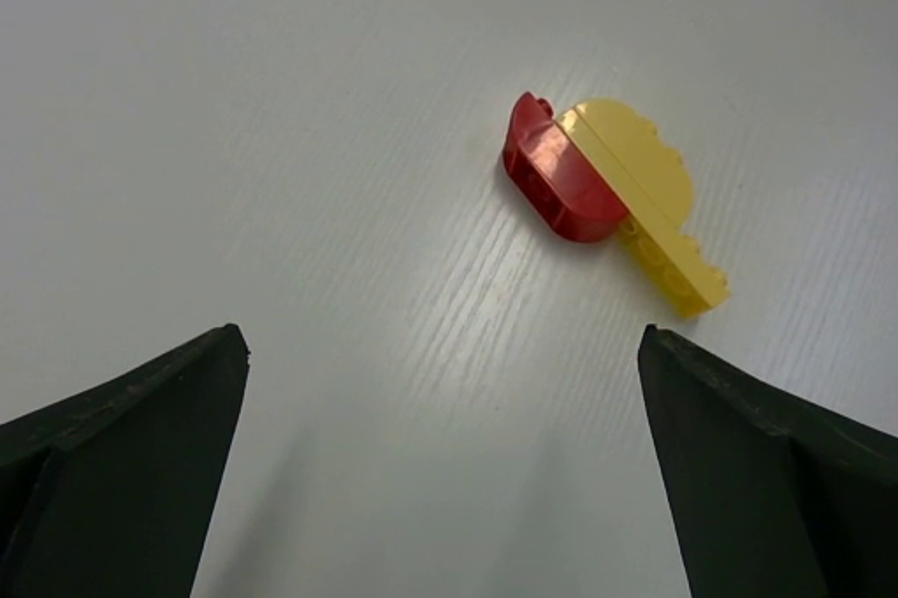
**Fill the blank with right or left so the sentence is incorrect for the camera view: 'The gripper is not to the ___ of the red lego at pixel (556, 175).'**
left

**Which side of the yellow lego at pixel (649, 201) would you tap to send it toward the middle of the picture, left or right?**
right

